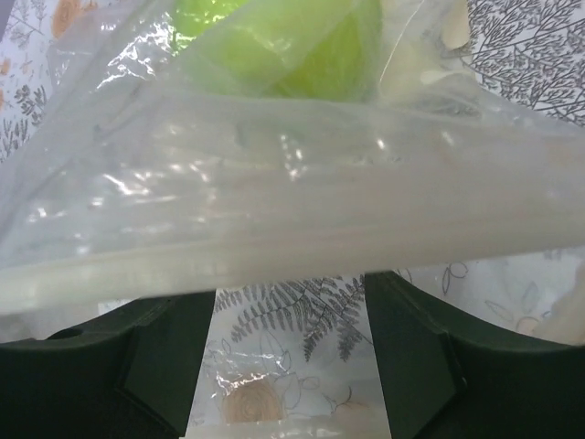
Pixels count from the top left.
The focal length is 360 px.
Q: would 0.1 meters of forward travel leave the gripper short of the light green apple
1. No 2. Yes
A: 1. No
Q: How far left or right of the fingertips is the light green apple?
A: Right 0.007 meters.
